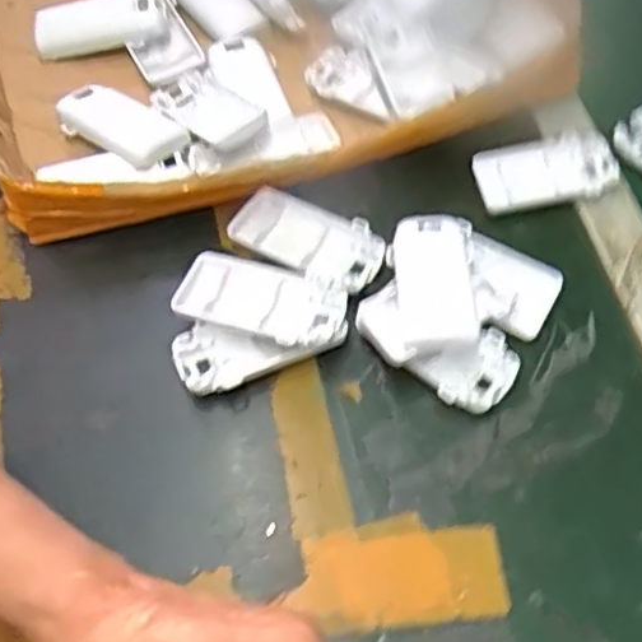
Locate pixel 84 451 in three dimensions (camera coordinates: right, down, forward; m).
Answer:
(-0.124, 0.070, 0.427)

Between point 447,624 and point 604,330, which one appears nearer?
point 447,624

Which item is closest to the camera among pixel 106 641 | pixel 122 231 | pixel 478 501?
pixel 106 641

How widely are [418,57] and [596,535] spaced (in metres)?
0.346

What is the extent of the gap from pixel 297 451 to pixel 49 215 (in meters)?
0.203

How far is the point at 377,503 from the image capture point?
1.334 ft

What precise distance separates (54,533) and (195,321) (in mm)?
161

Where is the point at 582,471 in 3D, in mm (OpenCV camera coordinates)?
(148, 85, 412)

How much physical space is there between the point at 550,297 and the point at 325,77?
0.781ft

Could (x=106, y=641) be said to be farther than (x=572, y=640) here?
No

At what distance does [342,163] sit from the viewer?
494 millimetres

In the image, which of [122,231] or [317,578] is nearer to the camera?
[317,578]

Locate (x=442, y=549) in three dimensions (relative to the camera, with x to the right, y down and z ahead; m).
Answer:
(0.065, 0.120, 0.394)

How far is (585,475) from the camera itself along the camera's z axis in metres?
0.411

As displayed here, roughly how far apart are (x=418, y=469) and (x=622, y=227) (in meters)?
0.220

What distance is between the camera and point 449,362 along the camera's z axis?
43.6 centimetres

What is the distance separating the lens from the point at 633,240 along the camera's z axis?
0.486m

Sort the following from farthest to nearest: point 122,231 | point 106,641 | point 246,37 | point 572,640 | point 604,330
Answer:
1. point 246,37
2. point 122,231
3. point 604,330
4. point 572,640
5. point 106,641

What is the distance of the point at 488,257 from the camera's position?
467 mm

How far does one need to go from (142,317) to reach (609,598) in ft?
0.995

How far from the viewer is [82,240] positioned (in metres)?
0.500

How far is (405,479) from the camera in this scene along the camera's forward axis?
0.413m

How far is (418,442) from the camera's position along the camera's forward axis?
42.3 centimetres
